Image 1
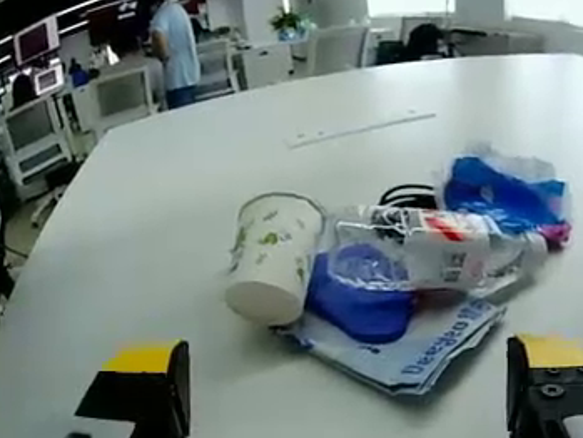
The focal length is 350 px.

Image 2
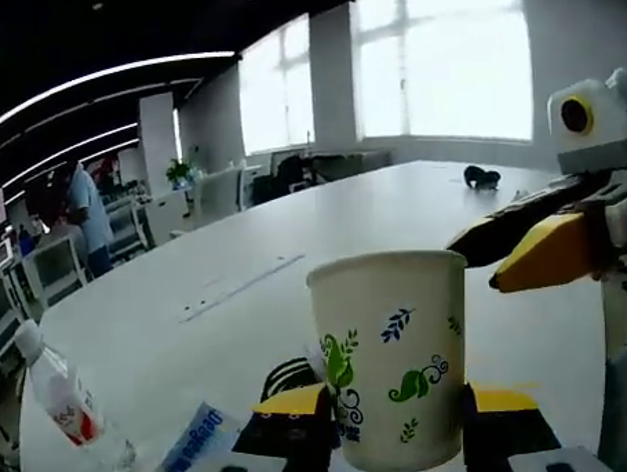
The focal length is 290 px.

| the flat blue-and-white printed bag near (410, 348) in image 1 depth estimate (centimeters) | 21.3 |
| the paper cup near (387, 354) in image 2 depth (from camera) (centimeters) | 8.6 |
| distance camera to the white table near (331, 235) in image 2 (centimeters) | 71.6 |
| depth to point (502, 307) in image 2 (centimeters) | 33.3 |
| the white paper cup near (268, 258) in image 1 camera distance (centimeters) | 23.2 |
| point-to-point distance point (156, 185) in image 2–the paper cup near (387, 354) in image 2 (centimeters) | 584.2 |
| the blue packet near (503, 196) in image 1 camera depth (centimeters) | 29.9 |
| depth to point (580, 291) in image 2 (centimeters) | 30.6 |
